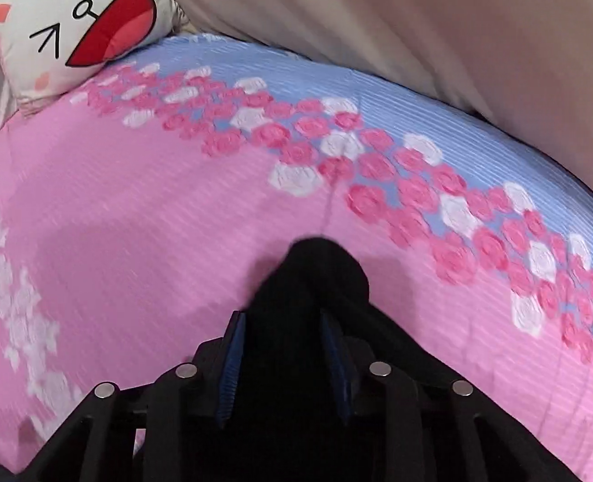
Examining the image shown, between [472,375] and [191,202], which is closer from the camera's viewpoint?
[472,375]

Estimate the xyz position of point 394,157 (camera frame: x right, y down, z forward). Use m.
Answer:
(0.078, -0.066, 0.207)

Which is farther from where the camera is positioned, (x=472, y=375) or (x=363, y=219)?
(x=363, y=219)

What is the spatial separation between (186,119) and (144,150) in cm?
5.3

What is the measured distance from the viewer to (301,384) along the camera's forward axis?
110 millimetres

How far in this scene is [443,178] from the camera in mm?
197

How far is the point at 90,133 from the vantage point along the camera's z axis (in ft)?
0.760

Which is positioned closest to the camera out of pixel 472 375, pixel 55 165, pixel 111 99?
pixel 472 375

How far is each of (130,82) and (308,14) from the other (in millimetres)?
256

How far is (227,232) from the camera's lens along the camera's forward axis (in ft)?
0.539

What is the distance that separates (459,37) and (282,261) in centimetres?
22.8

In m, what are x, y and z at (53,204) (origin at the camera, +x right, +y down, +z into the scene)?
(-0.211, -0.033, 0.175)

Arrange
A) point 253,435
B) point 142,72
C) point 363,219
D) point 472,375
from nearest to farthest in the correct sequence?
point 253,435
point 472,375
point 363,219
point 142,72

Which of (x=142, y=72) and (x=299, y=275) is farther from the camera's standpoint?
(x=142, y=72)

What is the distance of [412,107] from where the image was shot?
0.809ft

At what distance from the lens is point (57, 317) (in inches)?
4.92

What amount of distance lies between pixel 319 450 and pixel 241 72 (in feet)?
1.164

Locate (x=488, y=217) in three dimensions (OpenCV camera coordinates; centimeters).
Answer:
(14.7, -1.9, 17.9)

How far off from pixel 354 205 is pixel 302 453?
0.475 ft

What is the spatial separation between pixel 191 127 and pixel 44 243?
162 millimetres

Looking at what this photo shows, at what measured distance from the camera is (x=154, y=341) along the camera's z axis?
125 mm

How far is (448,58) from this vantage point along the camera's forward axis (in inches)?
7.37

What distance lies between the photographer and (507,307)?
0.461ft
